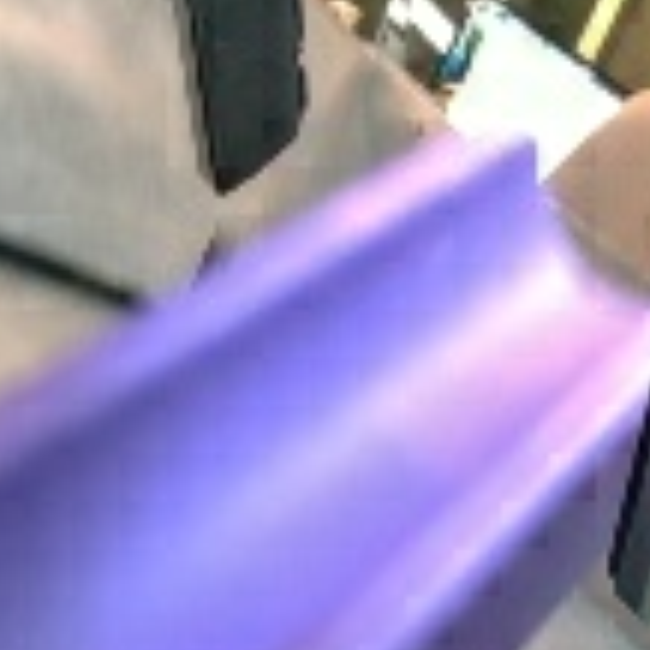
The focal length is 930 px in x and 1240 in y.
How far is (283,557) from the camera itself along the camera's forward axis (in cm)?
13.4

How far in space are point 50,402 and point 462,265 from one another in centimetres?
8.3

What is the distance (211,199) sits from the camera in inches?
19.36

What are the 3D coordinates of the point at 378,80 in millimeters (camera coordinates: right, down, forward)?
(41, -132, 705)

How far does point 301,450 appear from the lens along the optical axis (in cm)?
14.6

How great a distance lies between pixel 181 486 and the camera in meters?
0.135

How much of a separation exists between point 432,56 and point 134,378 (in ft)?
11.782

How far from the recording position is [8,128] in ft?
1.251

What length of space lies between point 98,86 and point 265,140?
28.9 cm

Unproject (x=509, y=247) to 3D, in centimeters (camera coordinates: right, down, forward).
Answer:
(3.7, -1.1, 18.5)

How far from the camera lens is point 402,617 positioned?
11.1cm

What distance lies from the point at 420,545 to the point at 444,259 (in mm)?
65

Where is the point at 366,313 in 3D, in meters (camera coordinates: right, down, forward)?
(0.008, -0.001, 0.166)

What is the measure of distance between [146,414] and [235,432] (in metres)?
0.015

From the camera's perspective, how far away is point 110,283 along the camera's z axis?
1.358 feet

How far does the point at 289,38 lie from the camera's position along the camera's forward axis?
0.163m

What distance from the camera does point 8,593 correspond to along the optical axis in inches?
4.61

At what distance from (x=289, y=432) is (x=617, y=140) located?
983 millimetres
